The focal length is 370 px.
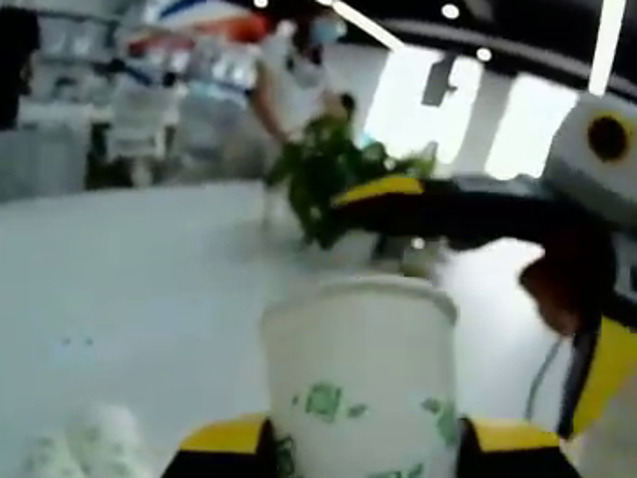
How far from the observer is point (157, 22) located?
4159mm

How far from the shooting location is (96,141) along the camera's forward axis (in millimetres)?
2364

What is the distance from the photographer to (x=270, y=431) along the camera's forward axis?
99mm

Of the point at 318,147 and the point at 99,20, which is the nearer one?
the point at 318,147

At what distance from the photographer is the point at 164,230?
795mm

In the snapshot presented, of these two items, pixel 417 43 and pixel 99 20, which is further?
pixel 417 43

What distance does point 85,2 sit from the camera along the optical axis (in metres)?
3.286

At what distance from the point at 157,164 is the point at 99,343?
2.644 meters

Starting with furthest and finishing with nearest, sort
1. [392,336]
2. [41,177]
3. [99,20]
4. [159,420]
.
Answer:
[99,20], [41,177], [159,420], [392,336]

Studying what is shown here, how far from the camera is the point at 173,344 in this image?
46.0 cm

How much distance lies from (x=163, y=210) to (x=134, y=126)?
2.013 metres

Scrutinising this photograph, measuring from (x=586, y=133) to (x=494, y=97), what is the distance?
18.456ft

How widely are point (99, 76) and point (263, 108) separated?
3824 millimetres

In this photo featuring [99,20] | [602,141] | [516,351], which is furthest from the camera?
[99,20]

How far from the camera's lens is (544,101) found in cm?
436.6

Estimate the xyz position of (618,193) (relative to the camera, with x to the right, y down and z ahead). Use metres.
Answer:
(0.151, -0.026, 0.146)

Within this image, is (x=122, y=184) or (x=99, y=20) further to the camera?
(x=99, y=20)

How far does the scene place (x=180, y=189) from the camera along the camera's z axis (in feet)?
3.591

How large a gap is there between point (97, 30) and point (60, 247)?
15.148 ft

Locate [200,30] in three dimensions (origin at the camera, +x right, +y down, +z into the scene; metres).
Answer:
(-1.774, -3.011, 4.677)

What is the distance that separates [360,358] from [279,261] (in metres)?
0.700

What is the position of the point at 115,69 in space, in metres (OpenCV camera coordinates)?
(-2.645, -2.175, 3.972)

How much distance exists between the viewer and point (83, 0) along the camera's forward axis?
325.8cm
